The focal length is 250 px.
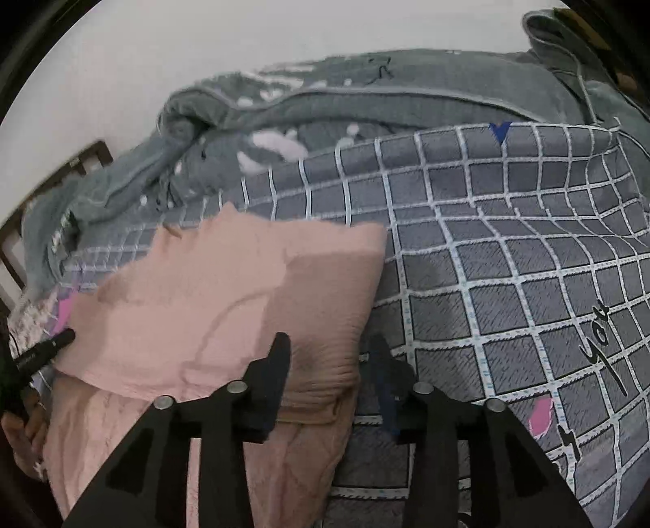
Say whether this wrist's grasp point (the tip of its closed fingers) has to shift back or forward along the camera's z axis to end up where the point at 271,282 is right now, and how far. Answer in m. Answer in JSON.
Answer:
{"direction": "forward", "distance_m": 0.060}

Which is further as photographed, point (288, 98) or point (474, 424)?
point (288, 98)

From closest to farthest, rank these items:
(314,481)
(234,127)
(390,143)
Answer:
(314,481), (390,143), (234,127)

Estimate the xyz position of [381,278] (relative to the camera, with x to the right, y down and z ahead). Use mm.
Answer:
(36, 1, 175)

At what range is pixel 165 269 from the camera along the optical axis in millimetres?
243

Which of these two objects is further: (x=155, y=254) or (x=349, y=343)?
(x=155, y=254)

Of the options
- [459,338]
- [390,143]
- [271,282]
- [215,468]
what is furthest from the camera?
[390,143]

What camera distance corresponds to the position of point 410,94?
0.21 m

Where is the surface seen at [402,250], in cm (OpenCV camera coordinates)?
(5.5, -2.0, 18.6)

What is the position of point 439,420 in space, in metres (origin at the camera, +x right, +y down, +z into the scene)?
(0.032, 0.042, 0.060)

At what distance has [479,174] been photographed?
0.653 ft

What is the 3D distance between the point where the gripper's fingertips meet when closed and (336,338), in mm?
5

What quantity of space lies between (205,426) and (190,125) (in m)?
0.42

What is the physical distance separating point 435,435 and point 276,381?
5.7cm

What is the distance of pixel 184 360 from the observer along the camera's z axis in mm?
151

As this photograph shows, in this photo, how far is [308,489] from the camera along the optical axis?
3.32 inches

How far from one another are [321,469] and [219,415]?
6.3cm

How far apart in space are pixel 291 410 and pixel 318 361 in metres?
0.03

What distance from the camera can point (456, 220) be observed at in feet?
0.64

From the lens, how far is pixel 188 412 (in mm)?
66

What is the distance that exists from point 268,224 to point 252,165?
103 millimetres

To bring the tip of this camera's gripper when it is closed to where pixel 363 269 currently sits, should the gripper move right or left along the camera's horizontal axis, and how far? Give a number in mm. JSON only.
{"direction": "right", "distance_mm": 21}

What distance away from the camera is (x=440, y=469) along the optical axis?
4.3cm

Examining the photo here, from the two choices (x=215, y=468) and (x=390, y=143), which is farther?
(x=390, y=143)

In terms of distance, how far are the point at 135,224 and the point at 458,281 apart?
0.48 metres

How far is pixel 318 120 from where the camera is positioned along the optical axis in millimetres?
260

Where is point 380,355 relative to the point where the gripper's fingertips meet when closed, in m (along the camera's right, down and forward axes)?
(0.020, -0.004, -0.031)
